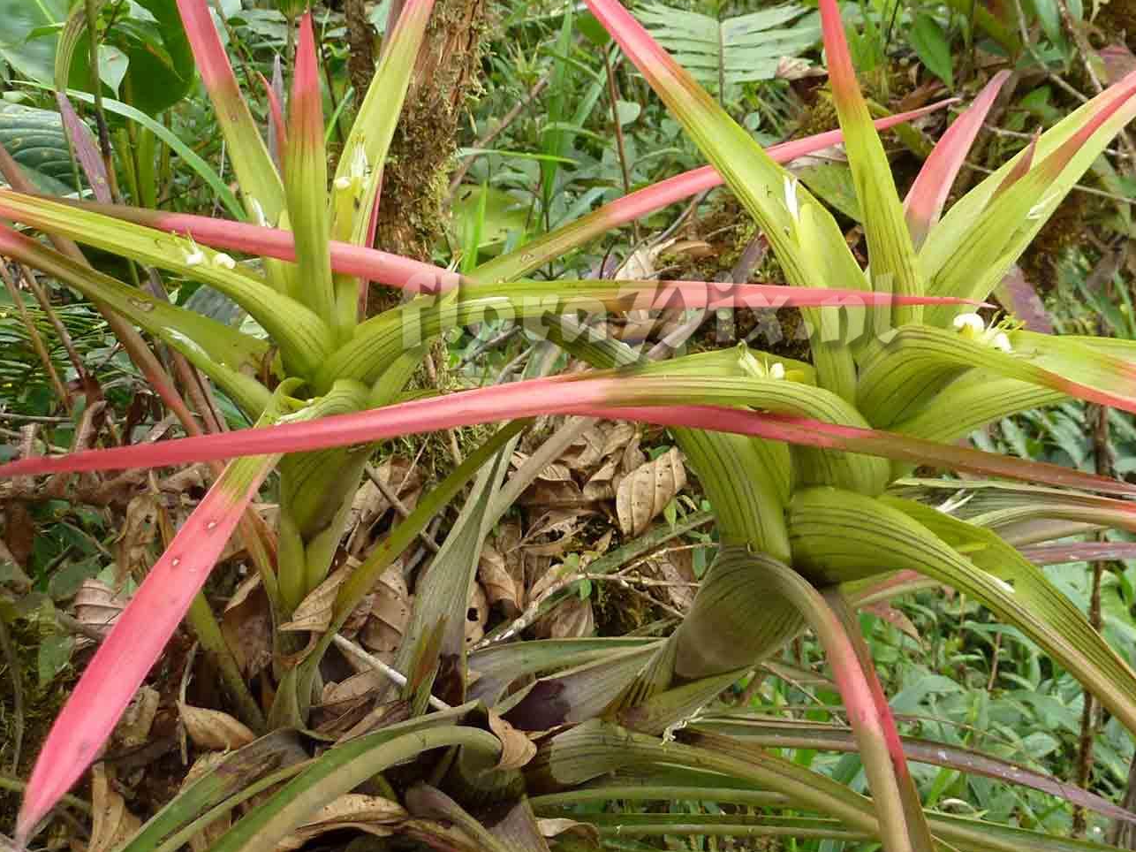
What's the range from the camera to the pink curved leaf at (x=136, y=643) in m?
Maybe 0.484 meters.
